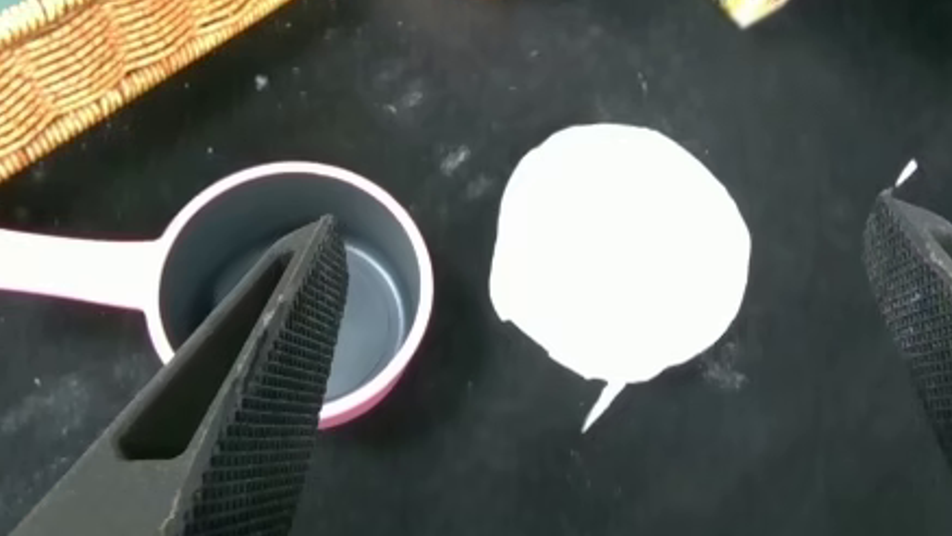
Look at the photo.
The pink pot at pixel x=375, y=319 — depth, in centimeters? Leave out the unit. 27.8
gripper aperture needed for the white disc at pixel x=624, y=258, in centimeters? Leave out the unit. 10.4
